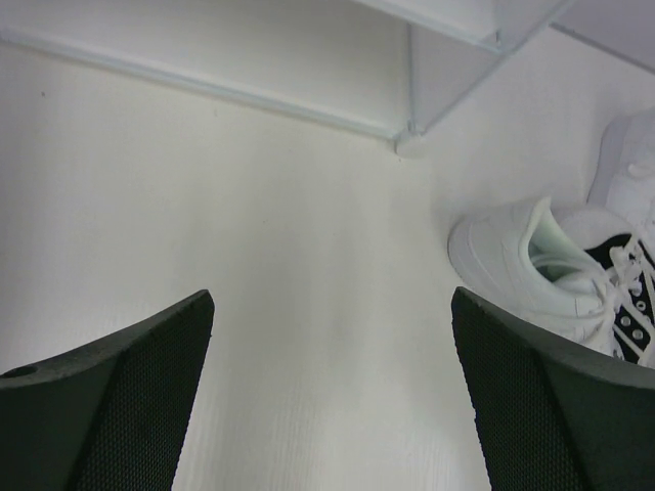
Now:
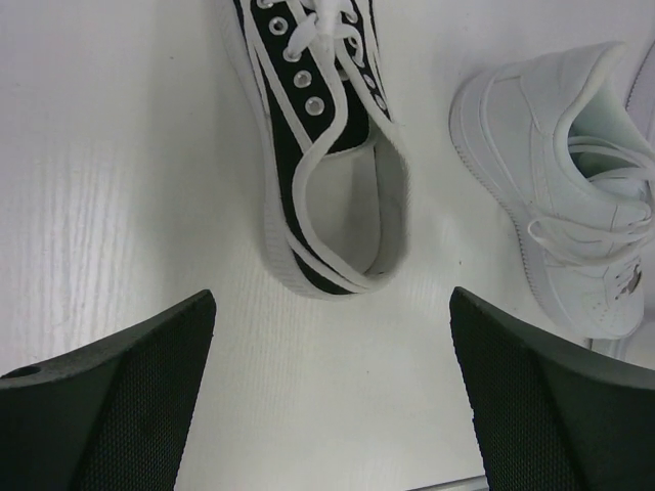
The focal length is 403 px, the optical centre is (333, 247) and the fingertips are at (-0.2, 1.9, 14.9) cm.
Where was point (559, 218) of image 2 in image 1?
[540, 313]
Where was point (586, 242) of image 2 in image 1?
[566, 330]
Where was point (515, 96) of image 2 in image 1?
[488, 231]
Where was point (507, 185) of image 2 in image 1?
[498, 294]
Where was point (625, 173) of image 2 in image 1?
[576, 276]
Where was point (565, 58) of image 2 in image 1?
[513, 206]
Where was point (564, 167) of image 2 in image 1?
[531, 274]
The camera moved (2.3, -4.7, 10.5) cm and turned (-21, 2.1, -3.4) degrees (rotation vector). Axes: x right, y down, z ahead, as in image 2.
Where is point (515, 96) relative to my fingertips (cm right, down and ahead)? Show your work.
Same point in image 1: (488, 231)
Lens distortion: small
Corrected for the turn = (488, 231) rotated by (21, -2.1, 3.4) degrees = (488, 85)
Parallax in x = 488 − 515 = -27 px
Pixels from centre = 488 − 333 = 155 px
Depth = (focal length × move right − pixels from centre × move ahead) ÷ parallax = (403 × 2.3 − 155 × 10.5) ÷ (-27) = (926.9 − 1627.5) ÷ (-27) = -700.6 ÷ (-27) = 25.9 cm
Right of the camera ≈ 11.9 cm
Down from the camera ≈ -9.9 cm
From the fingertips = (right, down, depth) − fingertips = (11.9, -9.9, 25.9) − (-0.2, 1.9, 14.9) = (12.1, -11.8, 11.0) cm
Would closing now pinch that exact spot? no
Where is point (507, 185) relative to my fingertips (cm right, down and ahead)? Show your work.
Same point in image 1: (498, 294)
Lens distortion: small
Corrected for the turn = (498, 294) rotated by (21, -2.1, 3.4) degrees = (485, 154)
Parallax in y = 154 − 185 = -31 px
Pixels from centre = 154 − 247 = -93 px
Depth = (focal length × move down − pixels from centre × move ahead) ÷ parallax = (403 × (-4.7) − (-93) × 10.5) ÷ (-31) = (-1894.1 − (-976.5)) ÷ (-31) = -917.6 ÷ (-31) = 29.6 cm
Right of the camera = (x − centre x) × depth ÷ focal length = (507 − 333) × 29.6 ÷ 403 = 12.8 cm
Down from the camera = (y − centre y) × depth ÷ focal length = (185 − 247) × 29.6 ÷ 403 = -4.6 cm
From the fingertips = (right, down, depth) − fingertips = (12.8, -4.6, 29.6) − (-0.2, 1.9, 14.9) = (13.0, -6.5, 14.7) cm
Would closing now pinch that exact spot? no
